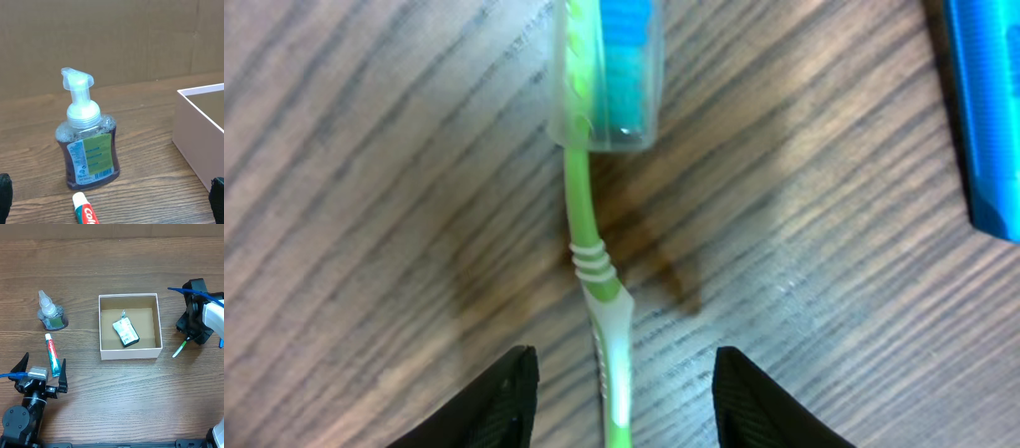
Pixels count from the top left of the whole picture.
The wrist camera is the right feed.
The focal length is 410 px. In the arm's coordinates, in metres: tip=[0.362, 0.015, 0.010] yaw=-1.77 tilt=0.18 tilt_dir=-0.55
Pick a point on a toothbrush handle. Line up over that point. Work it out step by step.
Toothbrush handle: pixel (595, 254)
Where the gripper would land: (614, 335)
Gap right in the image ≈ -0.006 m
Gap up in the image ≈ 0.023 m
Image right, in the arm's axes = (cos(yaw), sin(yaw)) = (cos(-1.77), sin(-1.77)) = (-0.198, -0.980)
Image up, in the arm's axes = (-sin(yaw), cos(yaw)) = (0.980, -0.198)
Move = gap right · image right + gap up · image up = -0.006 · (-0.198, -0.980) + 0.023 · (0.980, -0.198) = (0.024, 0.001) m
Target = tip + move = (0.362, 0.015) + (0.024, 0.001) = (0.386, 0.016) m
Length of the move = √(0.024² + 0.001²) = 0.024 m
Lined up to begin with (within 0.02 m)? 0.024 ≥ 0.02, so no
